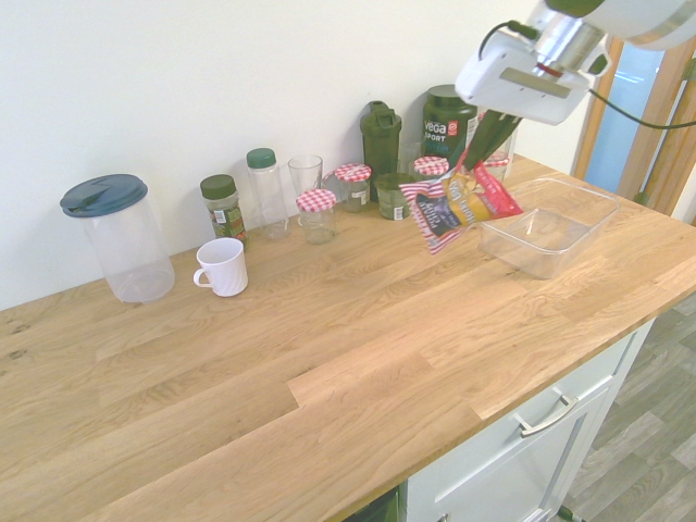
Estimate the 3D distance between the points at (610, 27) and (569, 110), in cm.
20.8
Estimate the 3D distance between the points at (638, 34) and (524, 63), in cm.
12.4
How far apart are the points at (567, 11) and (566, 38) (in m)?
0.113
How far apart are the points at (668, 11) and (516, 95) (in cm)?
17.9
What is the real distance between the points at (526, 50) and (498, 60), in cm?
3.9
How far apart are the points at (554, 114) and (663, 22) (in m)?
0.207
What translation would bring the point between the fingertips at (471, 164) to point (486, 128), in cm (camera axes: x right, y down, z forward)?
0.7, -3.9, -5.0
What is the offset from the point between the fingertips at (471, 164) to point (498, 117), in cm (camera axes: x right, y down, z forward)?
1.6, -4.7, -7.1
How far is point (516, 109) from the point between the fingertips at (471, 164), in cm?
10.4
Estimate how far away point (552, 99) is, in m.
0.576
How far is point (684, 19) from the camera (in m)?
0.391
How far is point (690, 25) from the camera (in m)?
0.397
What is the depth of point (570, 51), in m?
0.494
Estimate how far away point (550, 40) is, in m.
0.492
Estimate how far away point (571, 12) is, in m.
0.389
